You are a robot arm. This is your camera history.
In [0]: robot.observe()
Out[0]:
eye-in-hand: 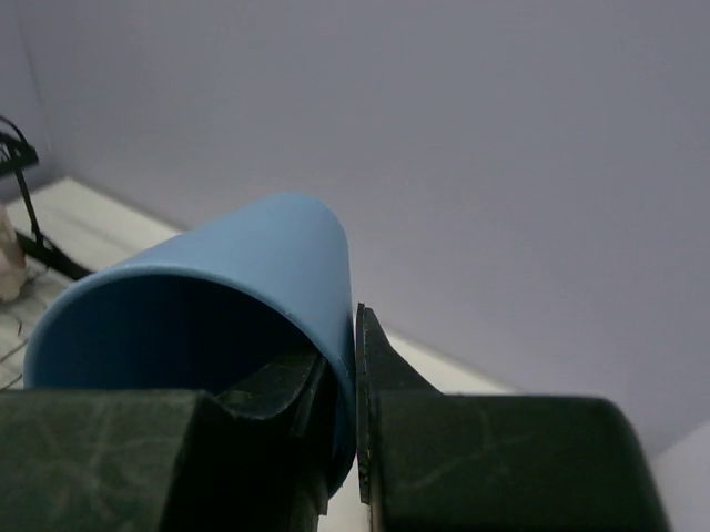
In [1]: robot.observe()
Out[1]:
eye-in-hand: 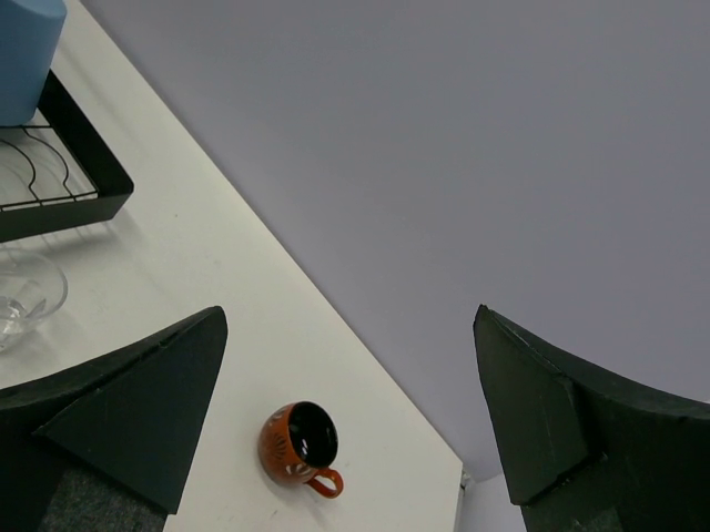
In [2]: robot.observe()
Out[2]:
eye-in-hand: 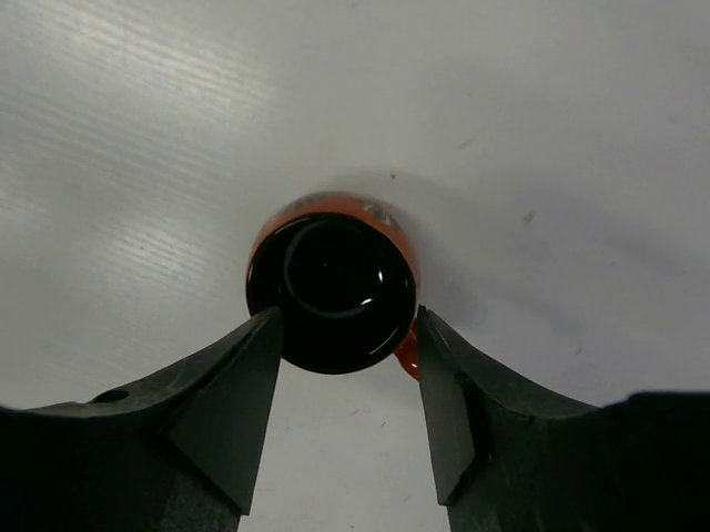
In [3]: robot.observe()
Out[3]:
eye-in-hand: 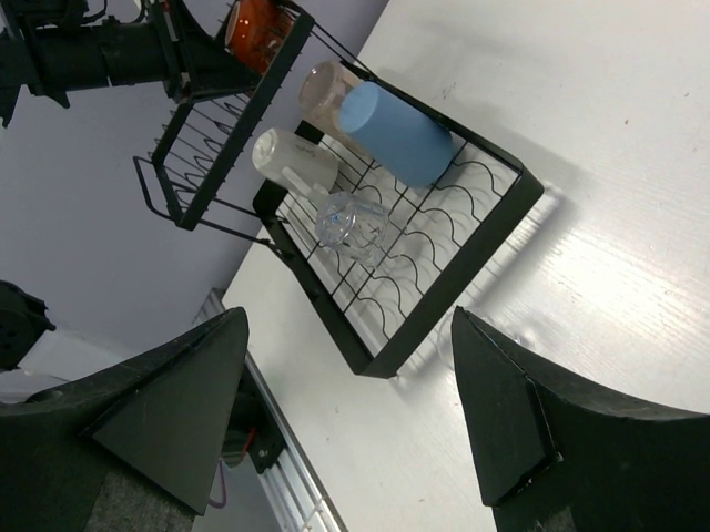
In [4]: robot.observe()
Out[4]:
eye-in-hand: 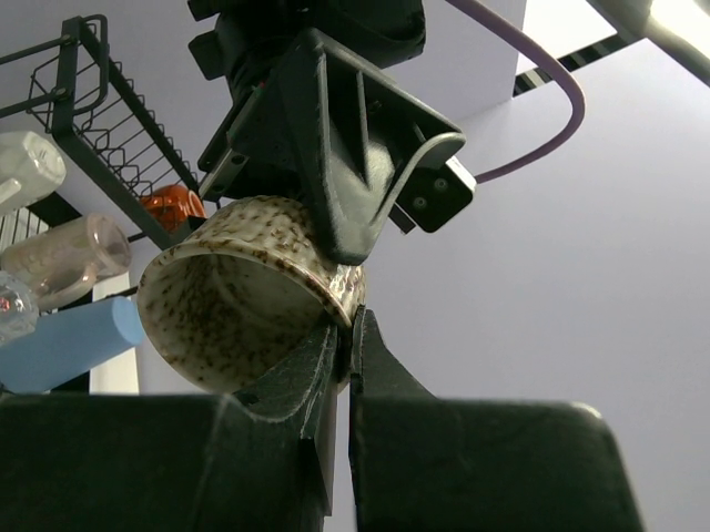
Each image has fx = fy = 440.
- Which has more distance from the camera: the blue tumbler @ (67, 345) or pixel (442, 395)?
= pixel (442, 395)
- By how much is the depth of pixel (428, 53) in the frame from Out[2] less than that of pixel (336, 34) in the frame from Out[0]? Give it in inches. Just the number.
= 11.4
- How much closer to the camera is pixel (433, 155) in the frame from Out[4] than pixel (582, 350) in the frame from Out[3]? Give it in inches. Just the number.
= 7.4
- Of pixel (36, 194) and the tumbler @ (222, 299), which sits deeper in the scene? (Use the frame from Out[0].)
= pixel (36, 194)
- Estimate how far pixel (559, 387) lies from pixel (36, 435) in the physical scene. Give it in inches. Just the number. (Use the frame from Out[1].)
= 3.6
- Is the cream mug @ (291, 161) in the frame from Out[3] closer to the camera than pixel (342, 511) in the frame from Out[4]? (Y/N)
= N
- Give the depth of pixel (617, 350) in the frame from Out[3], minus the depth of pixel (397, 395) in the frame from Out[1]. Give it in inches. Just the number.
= -13.7
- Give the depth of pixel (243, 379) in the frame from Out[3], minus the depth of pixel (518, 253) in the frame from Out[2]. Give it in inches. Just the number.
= 19.0
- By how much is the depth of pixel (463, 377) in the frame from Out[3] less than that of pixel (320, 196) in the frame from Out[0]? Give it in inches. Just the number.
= 20.2
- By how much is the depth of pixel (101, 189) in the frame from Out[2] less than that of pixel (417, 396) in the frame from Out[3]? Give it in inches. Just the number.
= 11.1
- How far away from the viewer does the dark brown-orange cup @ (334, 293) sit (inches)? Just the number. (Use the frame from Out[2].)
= 8.3
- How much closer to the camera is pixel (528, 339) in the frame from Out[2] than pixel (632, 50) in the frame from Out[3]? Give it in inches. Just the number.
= 7.2
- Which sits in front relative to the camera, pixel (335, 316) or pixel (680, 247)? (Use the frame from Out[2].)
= pixel (335, 316)
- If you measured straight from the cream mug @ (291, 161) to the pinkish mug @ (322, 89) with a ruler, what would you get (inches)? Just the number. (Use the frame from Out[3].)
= 4.7
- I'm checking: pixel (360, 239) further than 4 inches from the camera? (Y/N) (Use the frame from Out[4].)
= Y
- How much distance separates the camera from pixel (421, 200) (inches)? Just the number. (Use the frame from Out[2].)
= 9.1
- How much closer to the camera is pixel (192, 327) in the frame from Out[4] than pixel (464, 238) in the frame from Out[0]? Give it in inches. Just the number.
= 16.8
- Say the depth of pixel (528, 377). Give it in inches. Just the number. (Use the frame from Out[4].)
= 25.5
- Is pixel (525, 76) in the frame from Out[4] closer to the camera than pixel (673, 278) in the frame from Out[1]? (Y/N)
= N
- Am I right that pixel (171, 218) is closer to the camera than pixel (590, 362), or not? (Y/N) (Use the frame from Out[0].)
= N
